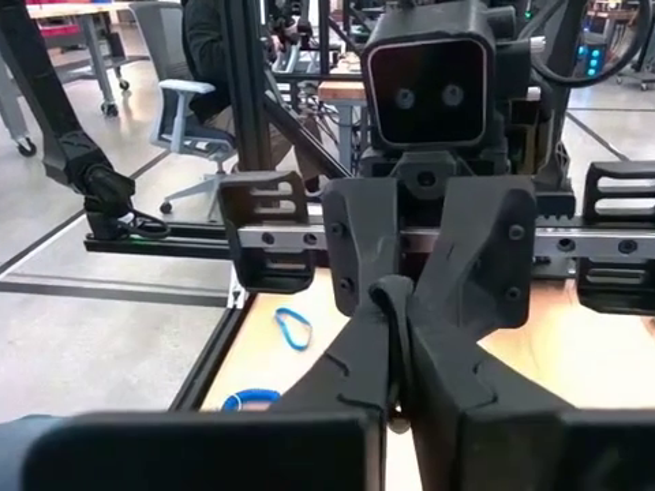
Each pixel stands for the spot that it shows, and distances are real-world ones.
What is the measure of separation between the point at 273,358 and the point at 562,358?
31.1 centimetres

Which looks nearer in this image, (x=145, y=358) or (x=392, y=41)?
(x=392, y=41)

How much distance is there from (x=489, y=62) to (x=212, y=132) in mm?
2111

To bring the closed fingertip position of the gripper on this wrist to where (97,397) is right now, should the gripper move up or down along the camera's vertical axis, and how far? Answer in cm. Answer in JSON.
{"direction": "down", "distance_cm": 47.4}

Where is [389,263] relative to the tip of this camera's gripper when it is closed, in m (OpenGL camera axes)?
(0.003, 0.012, -0.034)

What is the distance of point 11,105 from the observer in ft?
10.655

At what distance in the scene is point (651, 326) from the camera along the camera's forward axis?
495 millimetres

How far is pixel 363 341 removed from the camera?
0.079 meters

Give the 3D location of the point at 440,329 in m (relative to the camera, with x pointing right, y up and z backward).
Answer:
(0.022, -0.016, -0.085)

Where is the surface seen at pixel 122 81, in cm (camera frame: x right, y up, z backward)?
(-211.3, 170.0, -469.4)

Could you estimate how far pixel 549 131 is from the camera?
26.3cm

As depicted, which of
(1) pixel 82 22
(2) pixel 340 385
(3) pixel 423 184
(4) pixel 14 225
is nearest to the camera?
(2) pixel 340 385

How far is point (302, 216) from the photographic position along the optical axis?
200 millimetres

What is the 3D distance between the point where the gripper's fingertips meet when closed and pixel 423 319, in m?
0.019

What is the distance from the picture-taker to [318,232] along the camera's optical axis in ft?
0.633

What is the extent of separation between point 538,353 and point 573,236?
0.360 metres

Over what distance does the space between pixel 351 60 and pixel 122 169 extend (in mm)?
1875

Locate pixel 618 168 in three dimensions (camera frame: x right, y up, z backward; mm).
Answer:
(100, 26, -145)

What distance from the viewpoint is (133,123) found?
4.094 meters

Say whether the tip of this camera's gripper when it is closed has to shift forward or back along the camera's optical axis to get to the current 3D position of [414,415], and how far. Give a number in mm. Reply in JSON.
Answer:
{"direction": "back", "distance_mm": 20}

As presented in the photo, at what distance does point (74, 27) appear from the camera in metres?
3.913

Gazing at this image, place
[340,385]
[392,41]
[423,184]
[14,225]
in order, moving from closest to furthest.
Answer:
[340,385], [392,41], [423,184], [14,225]

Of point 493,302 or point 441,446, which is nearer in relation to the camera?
point 441,446

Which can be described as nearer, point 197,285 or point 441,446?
point 441,446

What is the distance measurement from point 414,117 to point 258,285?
10.5 cm

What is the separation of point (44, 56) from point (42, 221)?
236.8 centimetres

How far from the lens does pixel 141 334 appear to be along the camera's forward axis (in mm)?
1742
